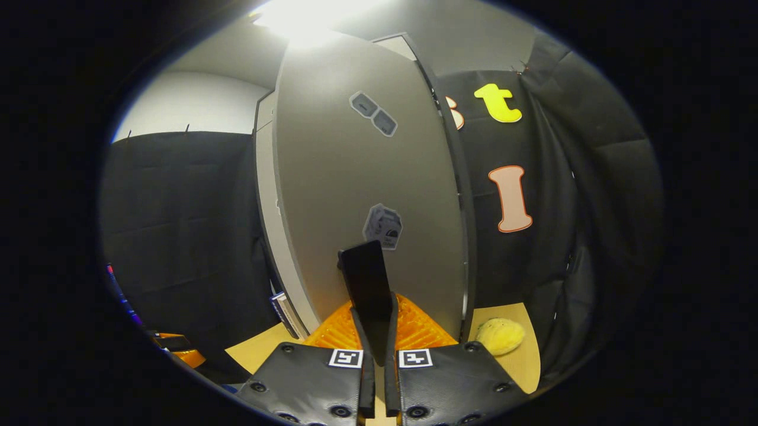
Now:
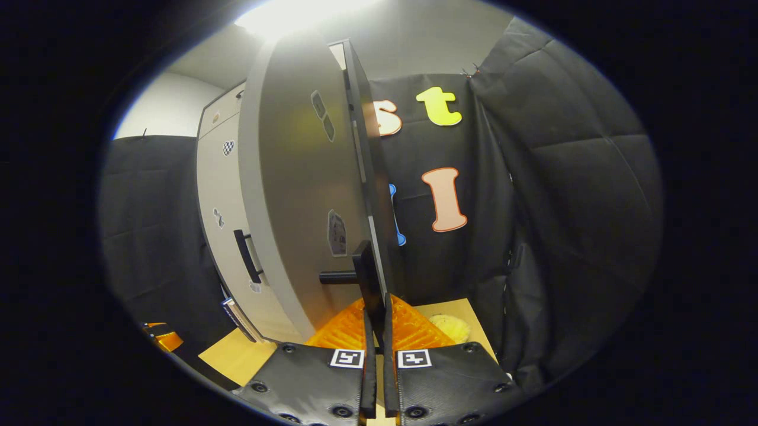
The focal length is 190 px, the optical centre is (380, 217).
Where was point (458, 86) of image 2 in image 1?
[512, 83]
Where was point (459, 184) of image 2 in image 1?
[525, 183]
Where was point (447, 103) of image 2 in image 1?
[506, 100]
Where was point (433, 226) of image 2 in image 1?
[499, 226]
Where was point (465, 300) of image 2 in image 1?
[521, 304]
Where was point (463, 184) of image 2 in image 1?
[528, 183]
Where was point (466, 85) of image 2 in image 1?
[519, 82]
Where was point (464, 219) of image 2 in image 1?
[530, 219]
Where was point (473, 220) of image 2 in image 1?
[537, 221]
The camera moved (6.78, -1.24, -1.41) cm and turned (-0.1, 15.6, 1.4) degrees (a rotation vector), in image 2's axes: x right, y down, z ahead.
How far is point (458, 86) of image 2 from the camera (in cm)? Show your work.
In image 1: (512, 83)
Lens distortion: too large to triangulate
Depth ≈ 67.9 cm
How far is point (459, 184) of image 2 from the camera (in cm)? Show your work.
In image 1: (525, 183)
Lens distortion: too large to triangulate
Depth ≈ 77.2 cm
